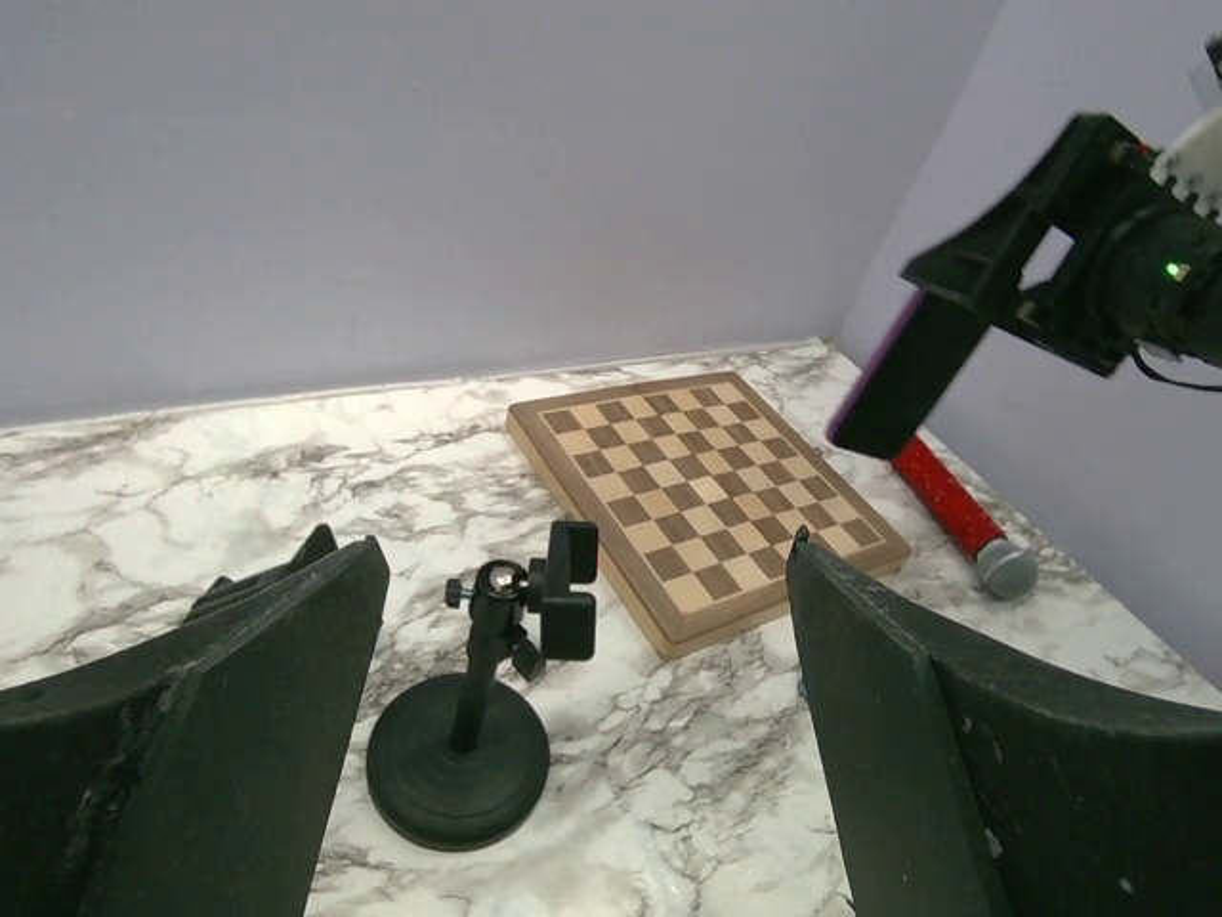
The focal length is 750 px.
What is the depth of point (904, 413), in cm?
48.7
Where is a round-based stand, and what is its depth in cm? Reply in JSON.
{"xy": [451, 801], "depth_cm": 43.5}
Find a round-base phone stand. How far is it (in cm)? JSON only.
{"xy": [461, 759], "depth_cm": 45.2}
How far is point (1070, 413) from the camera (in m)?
0.808
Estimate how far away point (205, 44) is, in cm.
48.6
